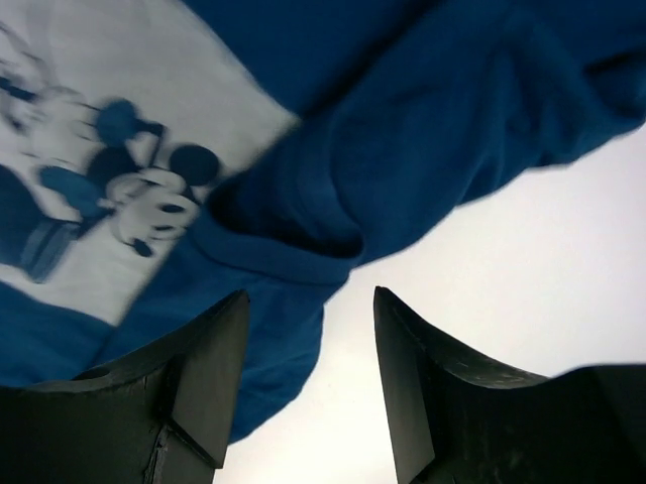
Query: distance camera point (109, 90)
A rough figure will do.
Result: Roughly 18cm.
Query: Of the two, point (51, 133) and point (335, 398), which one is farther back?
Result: Point (335, 398).
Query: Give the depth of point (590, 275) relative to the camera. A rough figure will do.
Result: Roughly 27cm.
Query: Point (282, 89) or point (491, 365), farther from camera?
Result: Point (282, 89).
